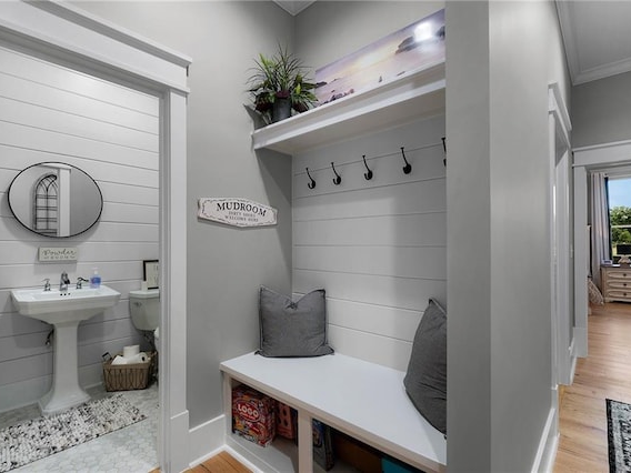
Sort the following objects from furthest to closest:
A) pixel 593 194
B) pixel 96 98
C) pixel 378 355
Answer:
pixel 593 194 → pixel 96 98 → pixel 378 355

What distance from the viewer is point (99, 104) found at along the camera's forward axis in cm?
280

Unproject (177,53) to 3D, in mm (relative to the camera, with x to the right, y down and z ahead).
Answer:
(-708, -933, 1640)

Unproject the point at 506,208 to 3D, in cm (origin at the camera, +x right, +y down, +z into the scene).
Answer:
(61, -9, 106)

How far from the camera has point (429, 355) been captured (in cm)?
138

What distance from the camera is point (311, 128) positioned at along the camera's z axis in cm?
185

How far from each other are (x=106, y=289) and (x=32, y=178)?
3.33 feet

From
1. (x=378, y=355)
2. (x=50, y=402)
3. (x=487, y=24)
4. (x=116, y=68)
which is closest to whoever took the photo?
(x=487, y=24)

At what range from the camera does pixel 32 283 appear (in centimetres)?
243

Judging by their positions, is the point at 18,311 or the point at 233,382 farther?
the point at 18,311

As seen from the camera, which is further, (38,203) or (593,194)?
(593,194)

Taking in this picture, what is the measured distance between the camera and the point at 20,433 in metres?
2.03

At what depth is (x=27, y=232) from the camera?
243 centimetres

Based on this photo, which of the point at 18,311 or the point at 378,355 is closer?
the point at 378,355

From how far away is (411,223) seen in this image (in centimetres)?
178

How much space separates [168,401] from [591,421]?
2.63 metres

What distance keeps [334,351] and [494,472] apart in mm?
1201

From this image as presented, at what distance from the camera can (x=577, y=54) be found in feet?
9.52

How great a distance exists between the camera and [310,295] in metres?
2.09

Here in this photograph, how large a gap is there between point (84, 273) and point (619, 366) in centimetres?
485

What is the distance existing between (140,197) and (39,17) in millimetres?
1983

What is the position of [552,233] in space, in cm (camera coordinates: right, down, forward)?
(146, -2, 203)

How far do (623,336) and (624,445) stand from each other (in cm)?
288
